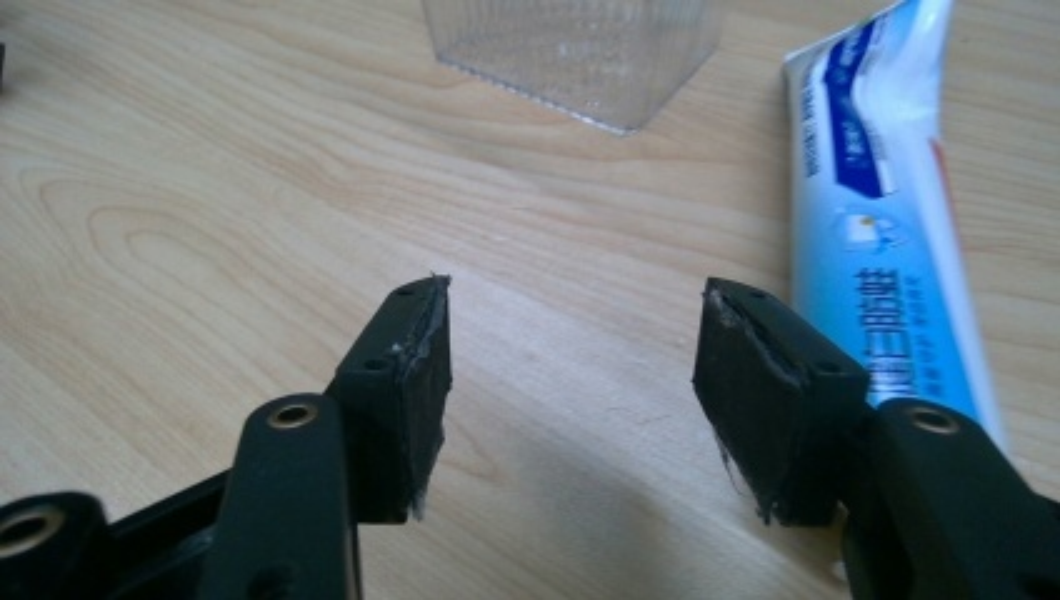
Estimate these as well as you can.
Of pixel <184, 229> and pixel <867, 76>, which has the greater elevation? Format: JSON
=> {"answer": "pixel <867, 76>"}
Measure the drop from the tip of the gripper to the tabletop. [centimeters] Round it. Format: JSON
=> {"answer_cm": 4}
